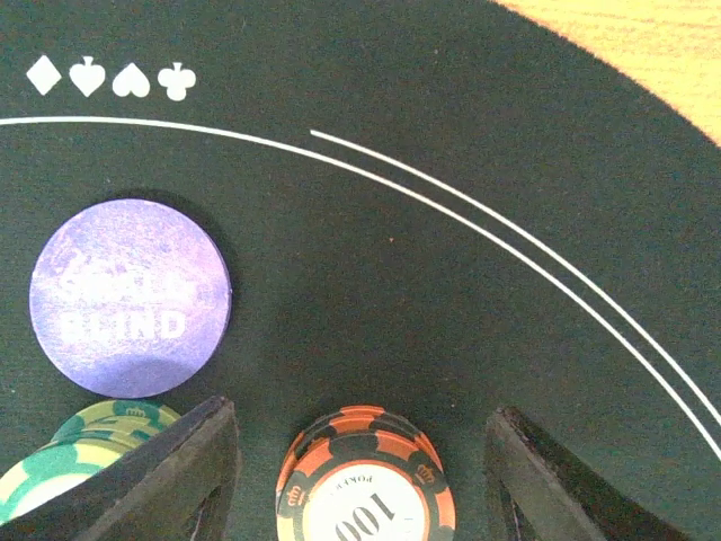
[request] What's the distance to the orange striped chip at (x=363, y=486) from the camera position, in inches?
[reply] 3.8
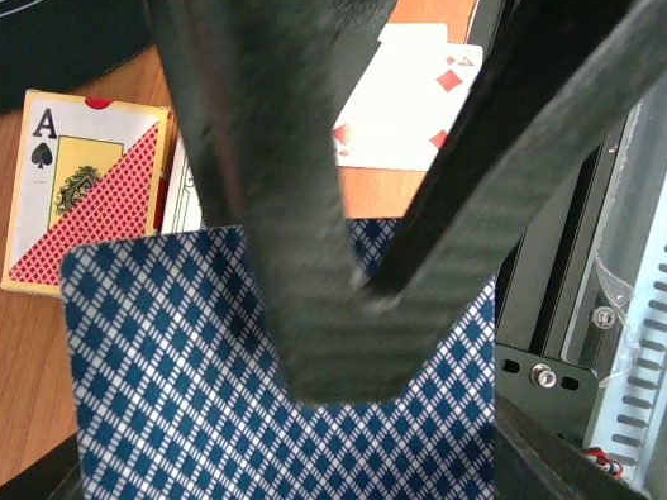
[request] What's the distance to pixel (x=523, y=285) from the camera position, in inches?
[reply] 10.9
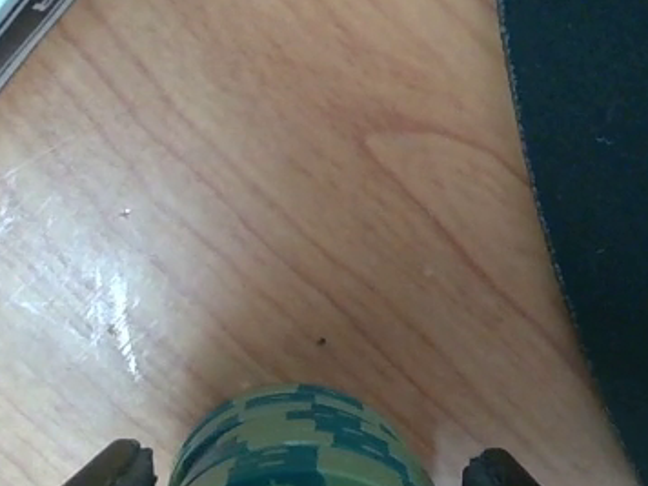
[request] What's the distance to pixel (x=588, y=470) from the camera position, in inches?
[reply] 4.4
